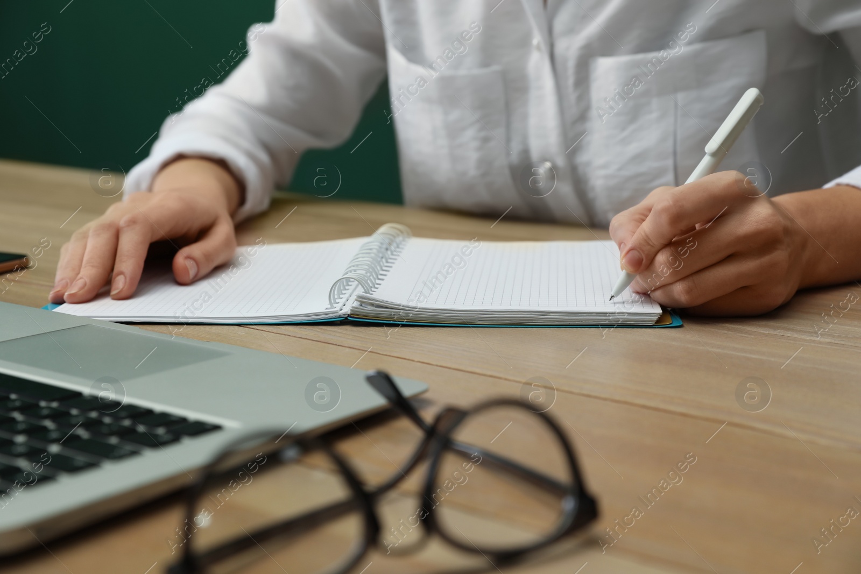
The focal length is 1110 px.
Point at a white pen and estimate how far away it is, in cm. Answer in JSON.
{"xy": [713, 155], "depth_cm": 51.2}
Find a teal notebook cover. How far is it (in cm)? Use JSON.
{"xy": [658, 324], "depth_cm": 49.9}
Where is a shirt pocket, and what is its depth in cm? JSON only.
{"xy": [665, 114], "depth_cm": 68.7}
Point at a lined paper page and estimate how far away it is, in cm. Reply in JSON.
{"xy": [238, 287], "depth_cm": 55.8}
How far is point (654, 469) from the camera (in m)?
0.378
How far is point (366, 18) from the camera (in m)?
0.835
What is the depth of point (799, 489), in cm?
36.9
